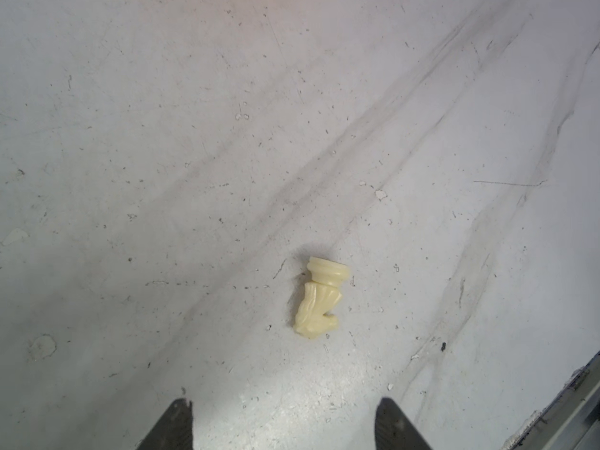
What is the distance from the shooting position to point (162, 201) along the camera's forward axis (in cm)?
16.1

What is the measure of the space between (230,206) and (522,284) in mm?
241

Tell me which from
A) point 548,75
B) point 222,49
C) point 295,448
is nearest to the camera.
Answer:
point 295,448

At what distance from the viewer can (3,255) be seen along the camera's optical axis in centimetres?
12.8

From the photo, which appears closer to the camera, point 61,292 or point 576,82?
point 61,292

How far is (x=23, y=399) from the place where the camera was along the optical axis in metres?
0.12

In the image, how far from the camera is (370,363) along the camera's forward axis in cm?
19.8

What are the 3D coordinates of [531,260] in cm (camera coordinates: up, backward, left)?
(-2.8, -28.4, -19.1)

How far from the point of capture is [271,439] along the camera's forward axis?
0.16 m

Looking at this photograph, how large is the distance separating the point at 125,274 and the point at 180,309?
30 millimetres

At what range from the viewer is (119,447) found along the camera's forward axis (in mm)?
134

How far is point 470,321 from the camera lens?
24.0 cm

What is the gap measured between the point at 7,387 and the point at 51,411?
0.76 inches

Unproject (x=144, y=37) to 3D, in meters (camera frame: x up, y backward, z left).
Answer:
(0.097, -0.173, 0.086)

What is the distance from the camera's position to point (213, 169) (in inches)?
6.97

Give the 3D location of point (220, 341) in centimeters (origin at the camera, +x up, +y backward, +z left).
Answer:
(-5.6, -16.1, 4.1)

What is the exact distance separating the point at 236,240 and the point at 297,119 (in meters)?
0.09

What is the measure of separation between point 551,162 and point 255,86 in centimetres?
29.3

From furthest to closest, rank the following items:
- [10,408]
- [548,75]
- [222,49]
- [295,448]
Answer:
[548,75], [222,49], [295,448], [10,408]

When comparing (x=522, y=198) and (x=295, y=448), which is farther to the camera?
(x=522, y=198)

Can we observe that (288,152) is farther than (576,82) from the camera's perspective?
No

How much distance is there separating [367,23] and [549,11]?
269 mm

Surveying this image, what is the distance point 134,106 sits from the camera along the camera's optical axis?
164 millimetres
